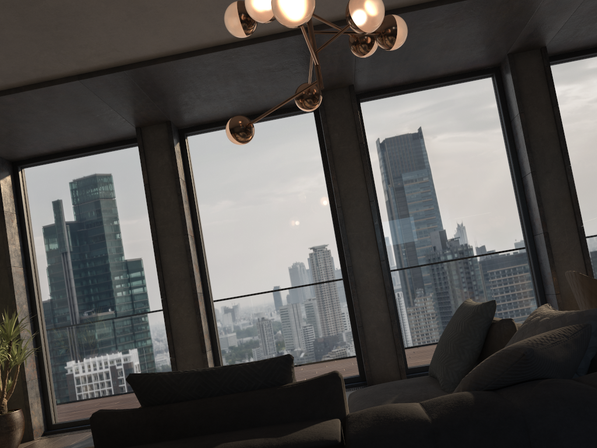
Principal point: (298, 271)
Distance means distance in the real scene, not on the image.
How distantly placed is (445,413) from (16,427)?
4662 millimetres

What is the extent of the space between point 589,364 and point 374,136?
4.09 meters

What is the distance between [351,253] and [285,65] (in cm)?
185

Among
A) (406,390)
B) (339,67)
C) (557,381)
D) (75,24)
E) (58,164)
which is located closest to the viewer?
(557,381)

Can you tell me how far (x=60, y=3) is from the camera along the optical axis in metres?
3.29

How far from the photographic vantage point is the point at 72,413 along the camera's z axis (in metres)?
5.55

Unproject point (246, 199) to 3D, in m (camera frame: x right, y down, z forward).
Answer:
(-0.56, -0.77, 5.52)

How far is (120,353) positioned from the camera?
5543 millimetres

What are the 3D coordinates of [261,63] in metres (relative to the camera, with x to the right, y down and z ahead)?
(-0.32, -1.79, 4.44)

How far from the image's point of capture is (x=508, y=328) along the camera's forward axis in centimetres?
235

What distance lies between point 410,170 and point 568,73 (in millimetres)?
1884

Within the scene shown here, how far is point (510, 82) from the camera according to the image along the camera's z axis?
202 inches

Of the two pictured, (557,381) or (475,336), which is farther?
(475,336)

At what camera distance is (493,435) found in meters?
1.21

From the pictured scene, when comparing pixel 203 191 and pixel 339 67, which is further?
pixel 203 191

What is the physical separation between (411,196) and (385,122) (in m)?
0.84

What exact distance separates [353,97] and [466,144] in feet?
4.22

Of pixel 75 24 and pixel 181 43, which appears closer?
pixel 75 24

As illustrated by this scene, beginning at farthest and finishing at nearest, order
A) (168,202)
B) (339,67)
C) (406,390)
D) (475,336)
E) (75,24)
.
(168,202), (339,67), (75,24), (406,390), (475,336)

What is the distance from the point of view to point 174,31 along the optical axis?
3813 mm

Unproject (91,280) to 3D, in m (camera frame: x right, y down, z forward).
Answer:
(-2.25, 0.11, 5.61)

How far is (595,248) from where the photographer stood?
5204 mm

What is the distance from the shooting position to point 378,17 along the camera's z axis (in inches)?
96.9
